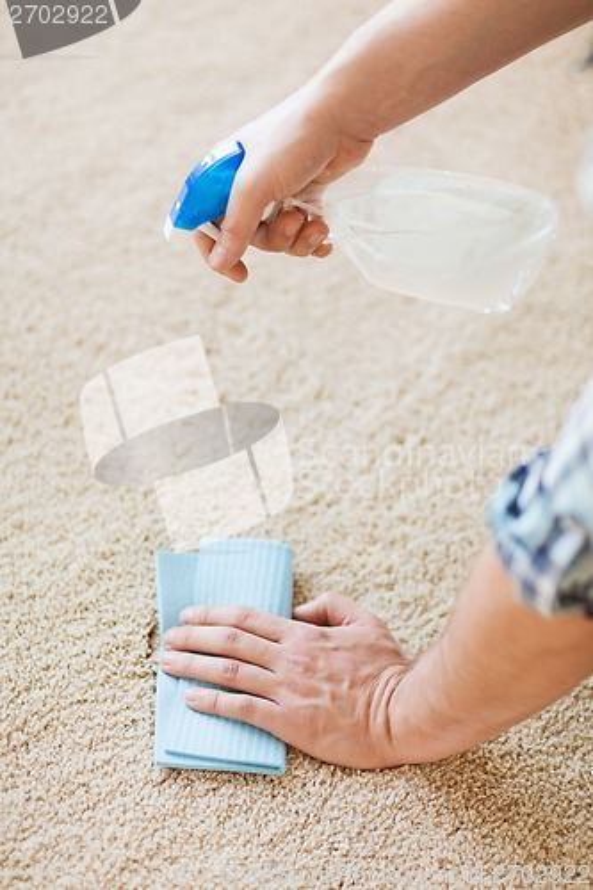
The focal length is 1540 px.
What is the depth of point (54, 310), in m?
1.192
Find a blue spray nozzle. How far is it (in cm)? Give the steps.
Position in the image: (205, 189)
Edges: (166, 237), (239, 143)
Apparent size = sqrt((239 - 166)**2 + (237 - 143)**2) = 119 px
Physical size ~ 7.2 cm
Depth = focal length * physical size / apparent size = 1540 * 7.2 / 119 = 93.2 cm
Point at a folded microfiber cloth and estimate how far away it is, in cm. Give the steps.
Position in the image: (218, 588)
Edges: (205, 768), (228, 538)
Apparent size = sqrt((228 - 205)**2 + (768 - 538)**2) = 231 px
Physical size ~ 15.3 cm
Depth = focal length * physical size / apparent size = 1540 * 15.3 / 231 = 102.0 cm
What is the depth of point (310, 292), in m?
1.220
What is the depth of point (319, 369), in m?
1.171
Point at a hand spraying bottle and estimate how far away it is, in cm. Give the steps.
Position in the image: (408, 228)
Edges: (184, 186), (547, 253)
Apparent size = sqrt((547 - 184)**2 + (253 - 186)**2) = 369 px
Physical size ~ 24.3 cm
Depth = focal length * physical size / apparent size = 1540 * 24.3 / 369 = 101.4 cm
